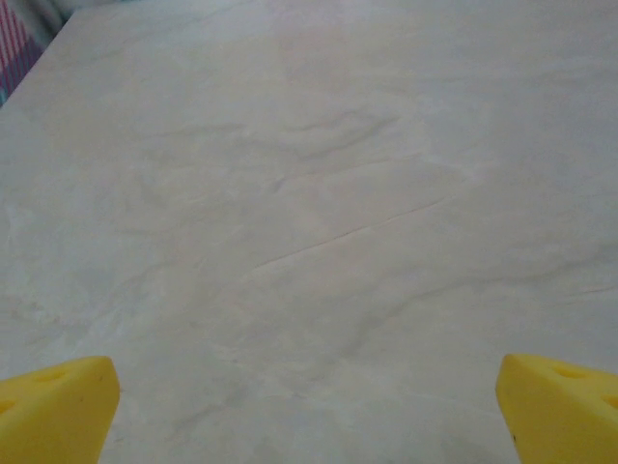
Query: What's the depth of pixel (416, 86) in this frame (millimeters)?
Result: Its depth is about 247 mm.
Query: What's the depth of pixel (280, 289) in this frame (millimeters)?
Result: Its depth is about 181 mm.
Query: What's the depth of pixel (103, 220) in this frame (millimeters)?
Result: Its depth is about 227 mm.
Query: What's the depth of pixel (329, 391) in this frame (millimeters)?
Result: Its depth is about 151 mm.
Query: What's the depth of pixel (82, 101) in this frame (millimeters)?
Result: Its depth is about 311 mm.
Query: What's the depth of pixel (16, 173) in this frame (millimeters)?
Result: Its depth is about 270 mm.
